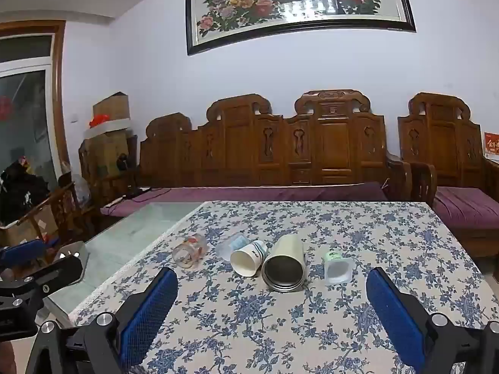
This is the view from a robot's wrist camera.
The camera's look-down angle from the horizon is 16 degrees.
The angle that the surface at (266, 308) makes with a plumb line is 90 degrees.
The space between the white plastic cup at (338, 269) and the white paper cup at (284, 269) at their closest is 4.1 centimetres.
